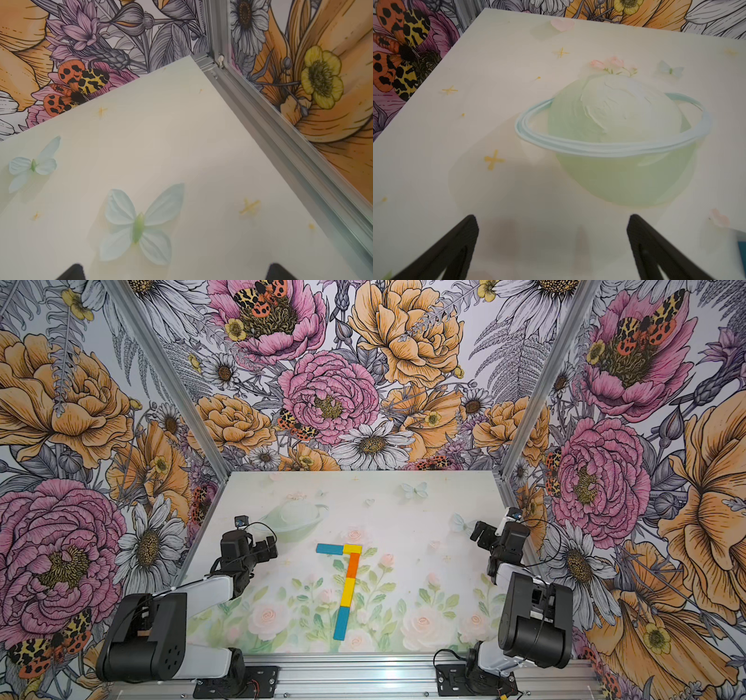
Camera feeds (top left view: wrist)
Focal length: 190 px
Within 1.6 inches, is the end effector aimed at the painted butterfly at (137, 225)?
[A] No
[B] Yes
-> [A] No
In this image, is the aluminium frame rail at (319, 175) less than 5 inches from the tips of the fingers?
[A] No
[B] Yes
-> [A] No
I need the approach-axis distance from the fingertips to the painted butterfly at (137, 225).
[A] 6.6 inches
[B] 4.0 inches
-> [B] 4.0 inches
